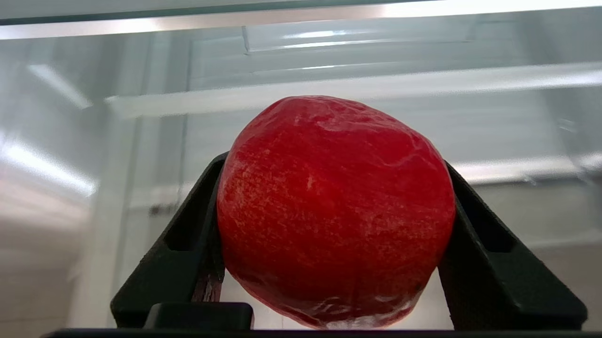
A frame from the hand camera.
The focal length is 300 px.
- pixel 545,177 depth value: 297 mm.
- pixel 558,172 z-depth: 291 mm.
